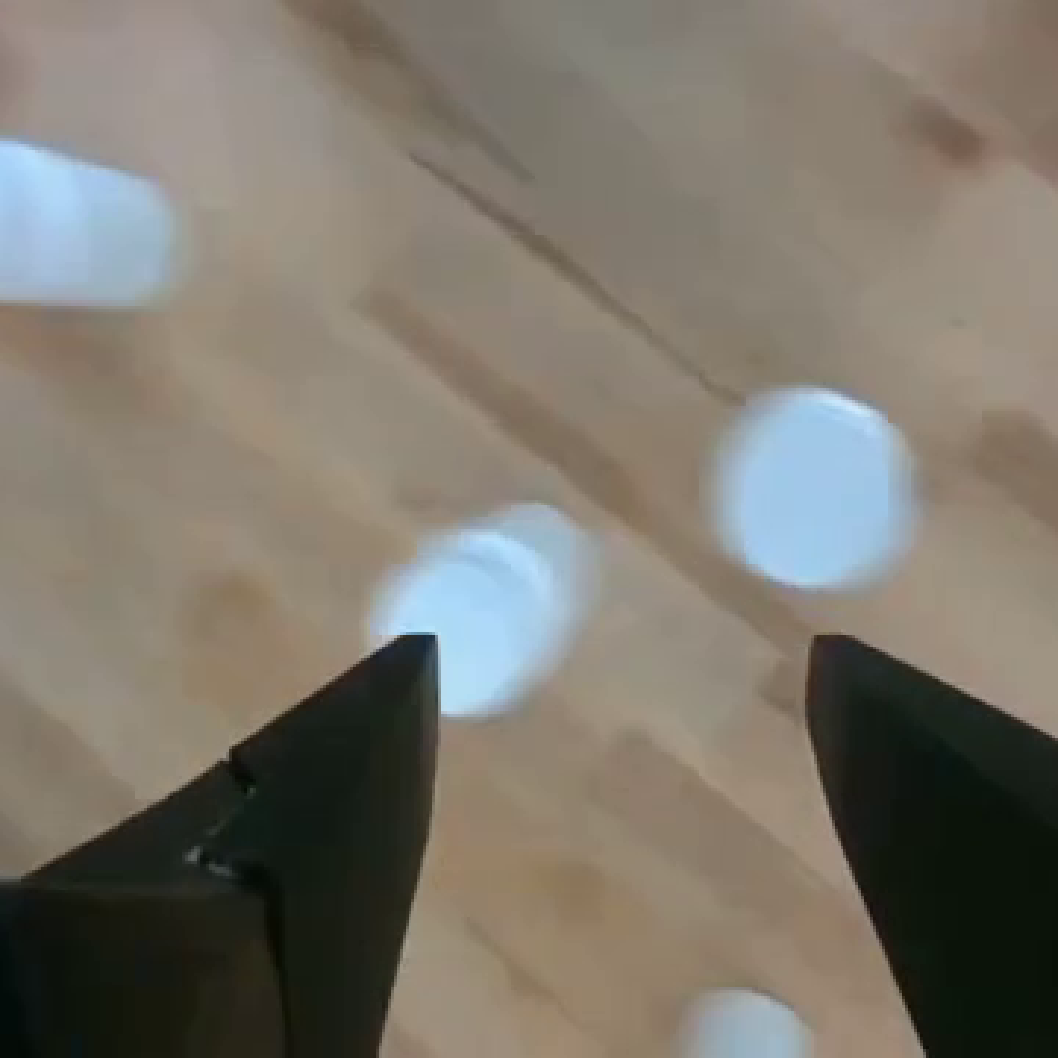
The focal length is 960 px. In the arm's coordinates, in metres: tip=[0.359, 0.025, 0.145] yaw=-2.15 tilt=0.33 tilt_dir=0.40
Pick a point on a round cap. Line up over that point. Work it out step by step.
Round cap: at (809, 489)
Where the gripper would land: (751, 492)
Offset right in the picture ~ 0.015 m
Offset up in the picture ~ 0.011 m
Picture right, in the arm's axes = (cos(yaw), sin(yaw)) = (cos(-2.15), sin(-2.15)) = (-0.547, -0.837)
Picture up, in the arm's axes = (-sin(yaw), cos(yaw)) = (0.837, -0.547)
Move = offset right * picture right + offset up * picture up = 0.015 * (-0.547, -0.837) + 0.011 * (0.837, -0.547) = (0.001, -0.019) m
Target = tip + move = (0.359, 0.025) + (0.001, -0.019) = (0.360, 0.006) m
Length of the move = sqrt(0.001**2 + (-0.019)**2) = 0.019 m
Lined up already (within 0.02 m)? 0.019 < 0.02, so yes
